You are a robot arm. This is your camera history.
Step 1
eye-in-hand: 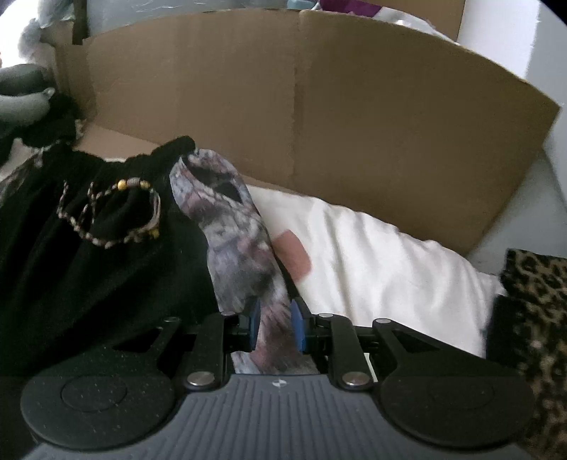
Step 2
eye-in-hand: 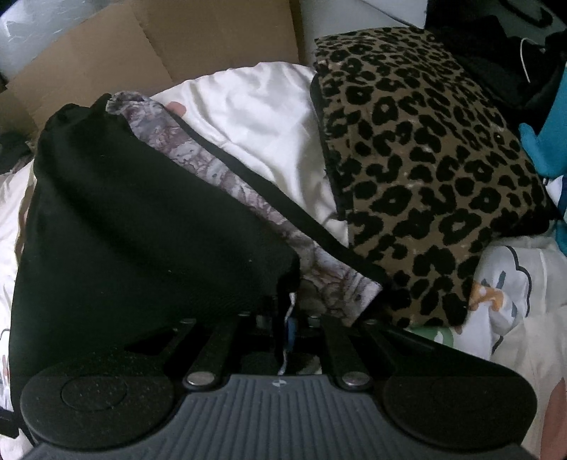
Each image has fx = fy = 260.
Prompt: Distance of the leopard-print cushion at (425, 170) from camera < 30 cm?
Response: Yes

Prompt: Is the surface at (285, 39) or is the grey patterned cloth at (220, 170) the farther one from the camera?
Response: The surface at (285, 39)

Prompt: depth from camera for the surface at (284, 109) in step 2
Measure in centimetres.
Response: 27.7 cm

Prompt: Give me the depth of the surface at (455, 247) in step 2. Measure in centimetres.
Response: 16.0 cm

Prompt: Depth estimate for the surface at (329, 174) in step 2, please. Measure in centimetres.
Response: 23.4 cm

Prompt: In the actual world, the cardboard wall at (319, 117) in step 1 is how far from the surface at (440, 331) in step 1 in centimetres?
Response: 21.7 cm

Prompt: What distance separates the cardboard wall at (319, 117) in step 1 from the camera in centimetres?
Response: 22.6 cm

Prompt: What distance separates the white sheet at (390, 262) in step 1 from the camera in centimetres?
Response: 21.6 cm

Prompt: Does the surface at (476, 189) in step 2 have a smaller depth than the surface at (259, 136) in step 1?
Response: Yes

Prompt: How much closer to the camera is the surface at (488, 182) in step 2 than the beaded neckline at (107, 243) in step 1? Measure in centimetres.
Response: 4.7 cm

